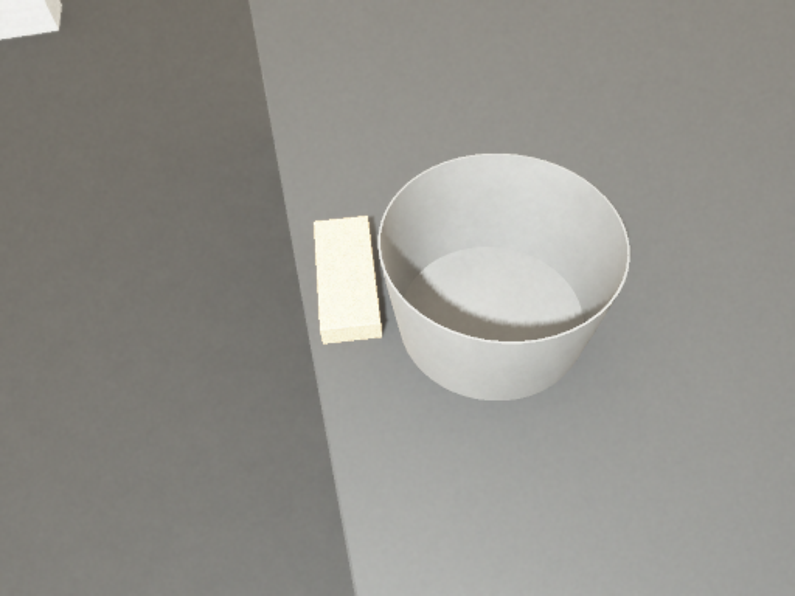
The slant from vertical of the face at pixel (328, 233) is 90 deg.
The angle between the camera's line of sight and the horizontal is 54 deg.
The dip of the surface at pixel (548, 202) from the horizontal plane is 83 deg.
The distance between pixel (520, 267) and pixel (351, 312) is 17 centimeters.
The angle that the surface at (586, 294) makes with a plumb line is 8 deg.
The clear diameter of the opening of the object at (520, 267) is 19 centimeters.
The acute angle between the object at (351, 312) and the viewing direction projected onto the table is 4 deg.
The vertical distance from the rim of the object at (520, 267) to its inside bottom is 11 centimeters.
